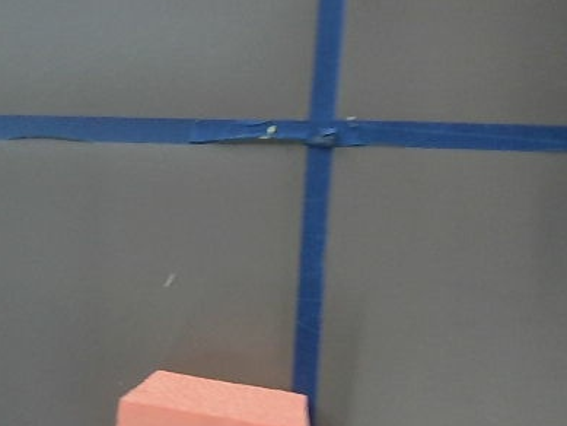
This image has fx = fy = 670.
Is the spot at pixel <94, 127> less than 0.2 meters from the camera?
no
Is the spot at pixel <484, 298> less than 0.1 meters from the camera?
no
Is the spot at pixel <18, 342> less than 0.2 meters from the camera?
no
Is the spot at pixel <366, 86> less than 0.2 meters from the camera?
no
